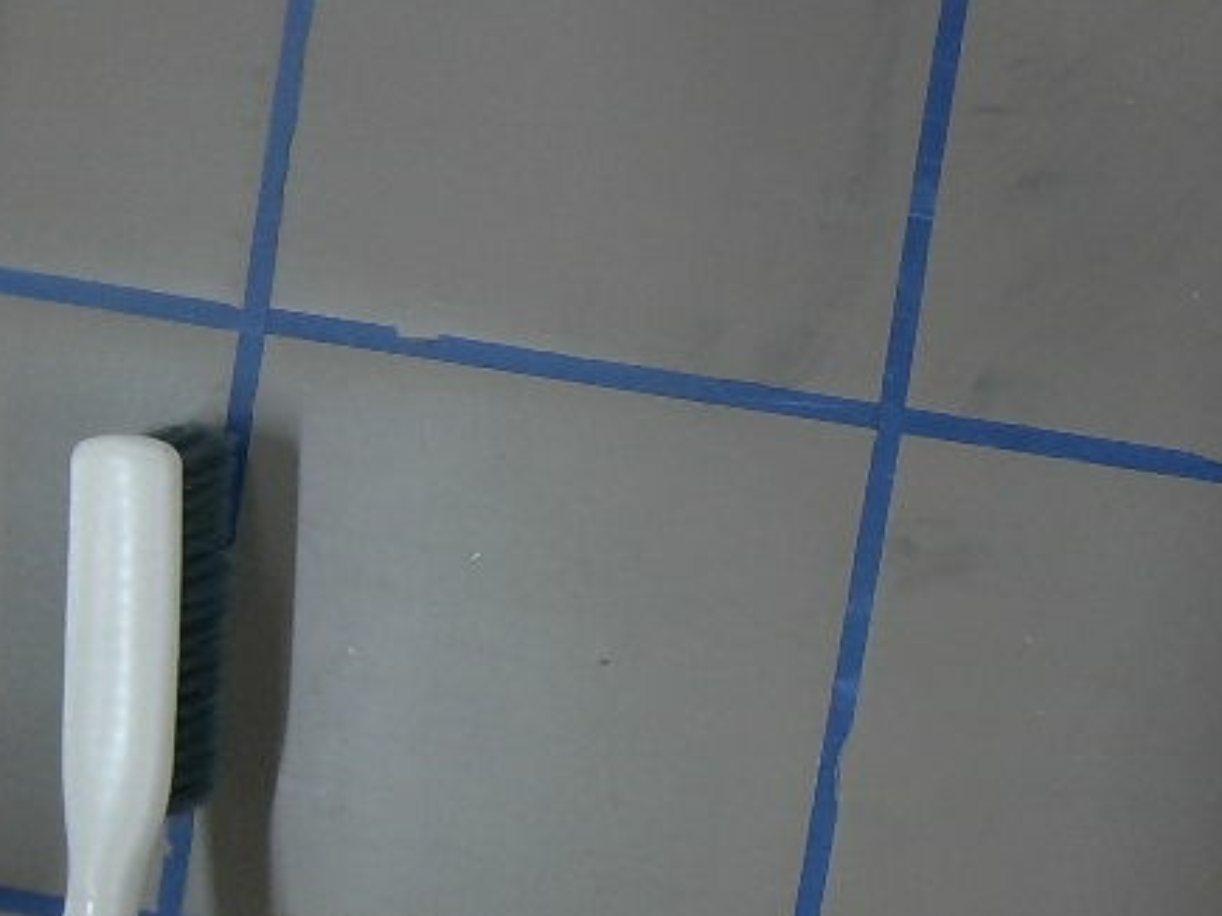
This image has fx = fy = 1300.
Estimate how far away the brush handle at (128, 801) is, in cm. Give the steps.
Physical span ≈ 3.3 cm
Endpoints: (66, 796), (164, 804)
Apparent span = sqrt((164 - 66)^2 + (804 - 796)^2) = 98 px
Depth = focal length * physical span / apparent span = 1300 * 3.3 / 98 = 43.8 cm
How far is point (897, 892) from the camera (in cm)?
50.0
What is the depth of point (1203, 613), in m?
0.495
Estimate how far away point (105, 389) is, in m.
0.495
